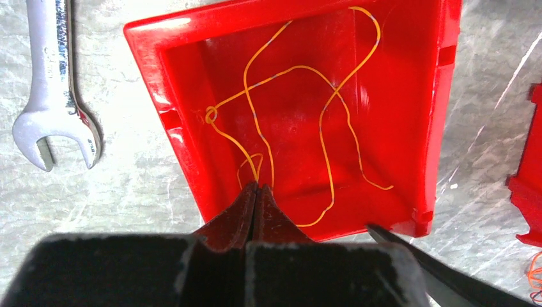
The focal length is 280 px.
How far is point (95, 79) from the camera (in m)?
0.168
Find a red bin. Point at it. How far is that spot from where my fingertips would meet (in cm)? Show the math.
Where the fingertips would meet: at (258, 187), depth ≈ 14.9 cm
Red bin: at (377, 109), depth ≈ 17.2 cm
Ahead = object depth − fingertip depth = 17.2 − 14.9 = 2.3 cm
Right of the fingertips ≈ 7.3 cm
Down from the fingertips ≈ -4.6 cm
Total distance = √(ahead² + right² + down²) = √(2.3² + 7.3² + (-4.6)²) = 8.9 cm
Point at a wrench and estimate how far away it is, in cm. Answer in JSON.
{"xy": [51, 116], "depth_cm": 16.6}
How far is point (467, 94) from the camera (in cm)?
20.8
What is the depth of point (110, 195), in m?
0.210
